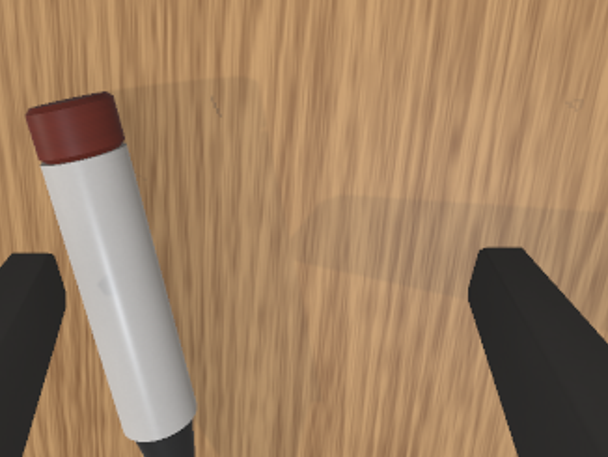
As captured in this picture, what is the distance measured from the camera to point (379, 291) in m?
0.11

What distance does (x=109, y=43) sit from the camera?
0.10 metres

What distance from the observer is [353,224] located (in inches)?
4.28

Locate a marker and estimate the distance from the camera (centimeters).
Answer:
(122,286), 10.4 centimeters

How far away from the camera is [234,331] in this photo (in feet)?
0.40

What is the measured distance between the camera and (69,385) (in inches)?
5.23

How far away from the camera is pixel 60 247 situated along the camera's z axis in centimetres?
12.0

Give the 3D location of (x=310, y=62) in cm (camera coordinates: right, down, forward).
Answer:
(0.1, -2.9, 9.9)

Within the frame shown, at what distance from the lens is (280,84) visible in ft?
0.33

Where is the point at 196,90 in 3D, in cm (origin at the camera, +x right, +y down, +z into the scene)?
(-2.0, -2.5, 10.4)

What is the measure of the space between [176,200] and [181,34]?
3.2 centimetres

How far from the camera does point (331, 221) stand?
0.358ft
